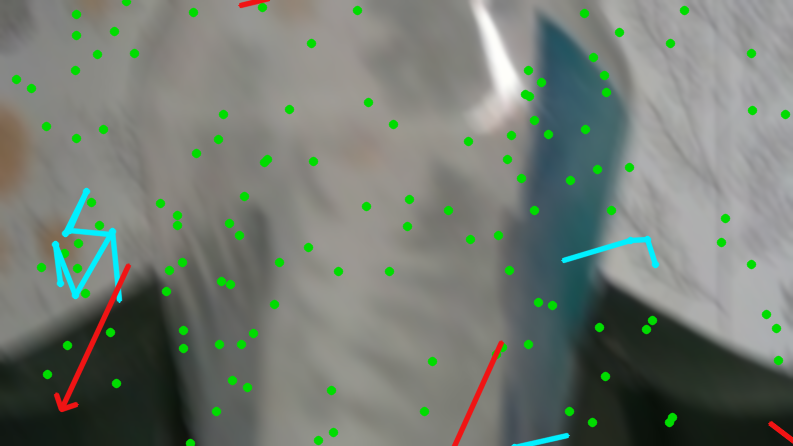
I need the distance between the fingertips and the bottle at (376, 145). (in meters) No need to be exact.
The gap is 0.08 m.
